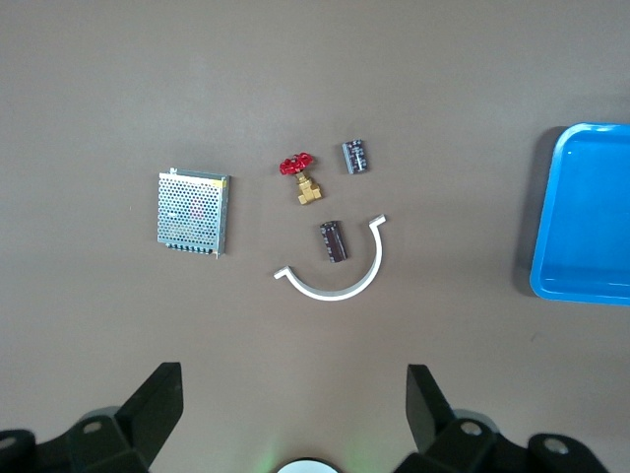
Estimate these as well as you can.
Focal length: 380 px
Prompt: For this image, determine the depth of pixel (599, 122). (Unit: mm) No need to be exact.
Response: around 556 mm

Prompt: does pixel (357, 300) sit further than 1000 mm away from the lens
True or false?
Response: false

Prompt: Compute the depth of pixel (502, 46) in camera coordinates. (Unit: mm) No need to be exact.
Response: around 543 mm

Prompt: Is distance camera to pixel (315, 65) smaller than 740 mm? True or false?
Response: true

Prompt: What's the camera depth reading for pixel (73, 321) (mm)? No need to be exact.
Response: around 683 mm

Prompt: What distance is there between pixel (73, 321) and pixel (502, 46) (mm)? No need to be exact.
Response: around 836 mm

